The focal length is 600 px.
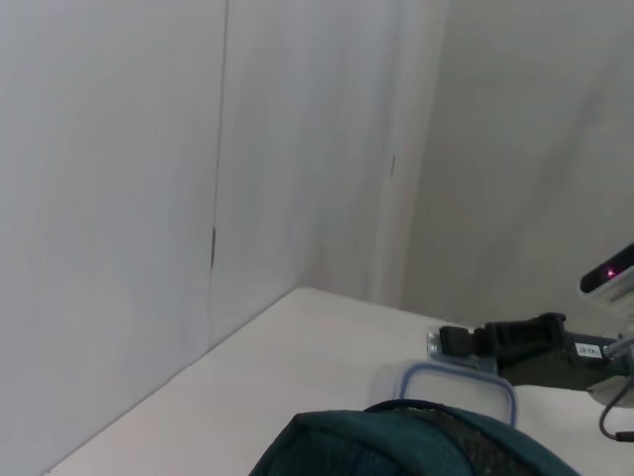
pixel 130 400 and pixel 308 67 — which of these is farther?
pixel 308 67

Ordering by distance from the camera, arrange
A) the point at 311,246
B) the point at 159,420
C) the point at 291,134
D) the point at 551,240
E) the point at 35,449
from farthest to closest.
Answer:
the point at 551,240
the point at 311,246
the point at 291,134
the point at 159,420
the point at 35,449

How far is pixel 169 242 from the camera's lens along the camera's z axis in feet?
1.777

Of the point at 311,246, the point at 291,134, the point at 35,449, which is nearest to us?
the point at 35,449

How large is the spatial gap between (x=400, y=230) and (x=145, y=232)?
38.13 inches

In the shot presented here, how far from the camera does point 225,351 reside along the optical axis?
2.245 feet

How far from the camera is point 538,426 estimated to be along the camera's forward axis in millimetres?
629

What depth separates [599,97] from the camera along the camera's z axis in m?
1.340

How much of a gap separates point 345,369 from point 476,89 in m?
0.926

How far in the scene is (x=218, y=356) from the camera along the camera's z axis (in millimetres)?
673

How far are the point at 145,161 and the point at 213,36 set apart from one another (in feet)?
0.437

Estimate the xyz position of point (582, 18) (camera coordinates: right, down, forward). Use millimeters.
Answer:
(585, -478, 1310)

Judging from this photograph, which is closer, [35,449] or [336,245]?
[35,449]

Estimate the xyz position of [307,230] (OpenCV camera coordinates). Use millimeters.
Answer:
(-4, -14, 857)

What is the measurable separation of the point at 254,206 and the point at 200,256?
10.7 cm

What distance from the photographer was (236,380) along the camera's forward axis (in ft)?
2.078

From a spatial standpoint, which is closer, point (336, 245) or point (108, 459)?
point (108, 459)

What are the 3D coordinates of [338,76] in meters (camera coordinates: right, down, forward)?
(0.037, -0.222, 0.819)

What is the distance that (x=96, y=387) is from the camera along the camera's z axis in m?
0.500

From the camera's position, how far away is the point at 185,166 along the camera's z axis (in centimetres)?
53.4

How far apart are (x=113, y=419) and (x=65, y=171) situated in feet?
0.793

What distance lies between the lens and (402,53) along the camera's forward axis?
1087 mm

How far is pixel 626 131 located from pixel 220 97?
1.112 meters
